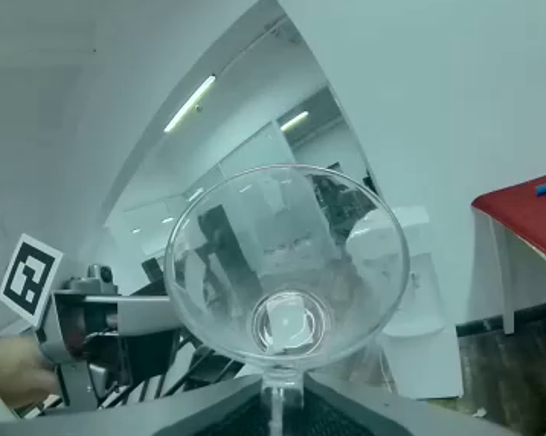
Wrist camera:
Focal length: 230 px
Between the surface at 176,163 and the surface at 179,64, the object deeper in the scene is the surface at 176,163.
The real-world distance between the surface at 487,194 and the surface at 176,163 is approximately 4.54 meters.
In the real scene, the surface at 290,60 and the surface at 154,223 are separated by 3.48 meters, point to point.
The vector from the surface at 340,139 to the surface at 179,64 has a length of 3.16 meters.
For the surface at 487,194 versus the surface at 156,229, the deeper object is the surface at 156,229.
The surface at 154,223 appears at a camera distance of 4.09 meters.
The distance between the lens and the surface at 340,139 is 3.99 meters.
